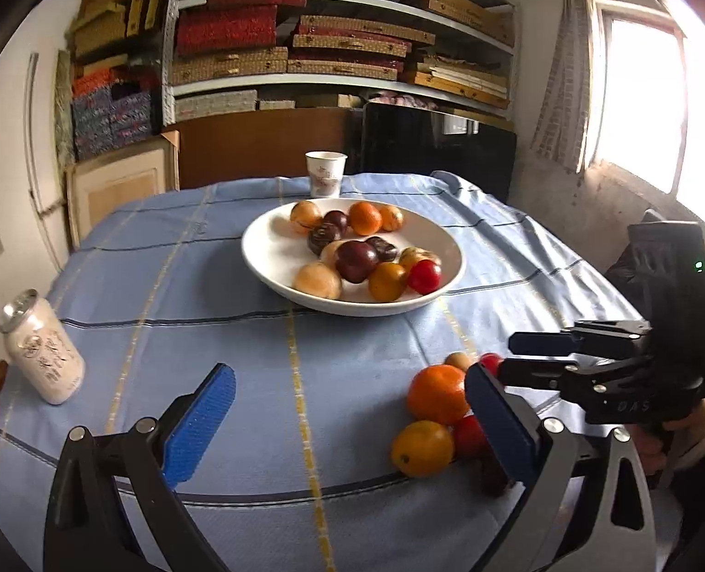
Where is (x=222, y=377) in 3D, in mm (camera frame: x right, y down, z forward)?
(-50, 35, 96)

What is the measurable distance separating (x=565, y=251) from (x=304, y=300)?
1.555ft

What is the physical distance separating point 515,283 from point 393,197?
0.314 m

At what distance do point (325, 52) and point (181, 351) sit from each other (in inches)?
53.91

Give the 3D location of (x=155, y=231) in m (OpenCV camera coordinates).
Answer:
(-0.323, -0.091, 0.376)

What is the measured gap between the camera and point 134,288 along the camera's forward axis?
0.262 m

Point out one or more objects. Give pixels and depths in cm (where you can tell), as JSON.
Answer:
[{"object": "white plate", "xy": [262, 257]}, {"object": "yellow fruit", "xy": [422, 447], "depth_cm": 13.6}, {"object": "white can", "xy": [44, 353]}, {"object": "paper cup", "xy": [326, 173], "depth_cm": 47.4}]

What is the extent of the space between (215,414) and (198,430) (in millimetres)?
14

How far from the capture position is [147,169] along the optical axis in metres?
0.926

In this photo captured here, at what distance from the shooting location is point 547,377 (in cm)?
12.8

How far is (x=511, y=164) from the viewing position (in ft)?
4.572

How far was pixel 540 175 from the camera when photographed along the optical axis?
4.264 ft

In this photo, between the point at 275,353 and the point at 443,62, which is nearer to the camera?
the point at 275,353

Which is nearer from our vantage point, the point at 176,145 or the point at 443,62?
the point at 176,145

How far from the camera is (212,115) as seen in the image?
973mm

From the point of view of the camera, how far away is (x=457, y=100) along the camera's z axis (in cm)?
123.6

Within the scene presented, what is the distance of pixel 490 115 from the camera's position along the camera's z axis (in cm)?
133.6

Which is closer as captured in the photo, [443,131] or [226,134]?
[226,134]
